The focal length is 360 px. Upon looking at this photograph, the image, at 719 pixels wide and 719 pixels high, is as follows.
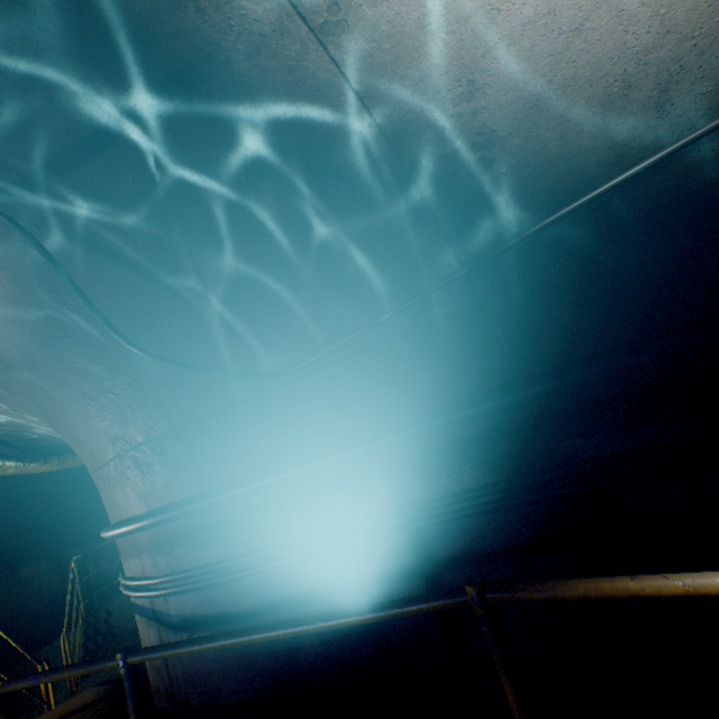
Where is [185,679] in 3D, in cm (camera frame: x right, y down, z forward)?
(-139, 256, 288)

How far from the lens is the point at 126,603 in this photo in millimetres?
7902

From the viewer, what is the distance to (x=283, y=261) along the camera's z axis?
93.1 inches

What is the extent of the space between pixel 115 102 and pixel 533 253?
231cm

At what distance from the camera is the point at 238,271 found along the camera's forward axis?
243 centimetres

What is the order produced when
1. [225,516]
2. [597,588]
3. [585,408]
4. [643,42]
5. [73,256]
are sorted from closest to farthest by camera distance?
1. [597,588]
2. [643,42]
3. [585,408]
4. [73,256]
5. [225,516]

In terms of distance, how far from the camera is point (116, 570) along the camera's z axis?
1170 centimetres

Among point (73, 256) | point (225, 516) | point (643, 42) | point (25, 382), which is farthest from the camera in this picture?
point (25, 382)

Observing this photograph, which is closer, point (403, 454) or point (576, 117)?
point (576, 117)

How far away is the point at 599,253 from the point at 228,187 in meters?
2.09

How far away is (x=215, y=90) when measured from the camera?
1.81 metres

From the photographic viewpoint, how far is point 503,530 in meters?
2.20

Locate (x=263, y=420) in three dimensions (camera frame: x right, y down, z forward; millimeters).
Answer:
(-726, 463, 2719)

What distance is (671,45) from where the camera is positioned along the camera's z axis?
1.50m

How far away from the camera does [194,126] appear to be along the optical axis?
6.30 feet

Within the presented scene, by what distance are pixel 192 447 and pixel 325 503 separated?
115 centimetres

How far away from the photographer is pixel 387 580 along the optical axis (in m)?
2.43

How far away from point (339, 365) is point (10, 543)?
13.2m

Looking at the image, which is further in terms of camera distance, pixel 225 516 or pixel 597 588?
pixel 225 516

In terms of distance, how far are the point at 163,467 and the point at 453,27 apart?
11.2 feet

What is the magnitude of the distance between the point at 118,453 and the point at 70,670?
6.35ft

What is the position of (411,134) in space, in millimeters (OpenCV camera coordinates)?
(281, -1210, 1931)
